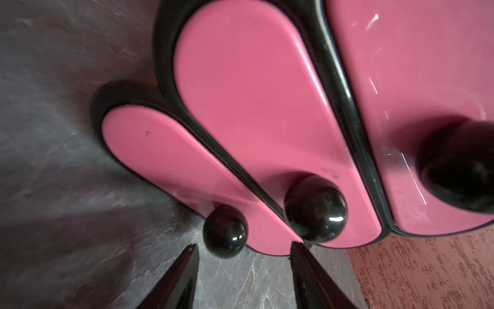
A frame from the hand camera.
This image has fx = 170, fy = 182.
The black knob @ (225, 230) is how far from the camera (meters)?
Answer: 0.11 m.
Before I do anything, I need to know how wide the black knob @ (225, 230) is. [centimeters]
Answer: 3 cm.
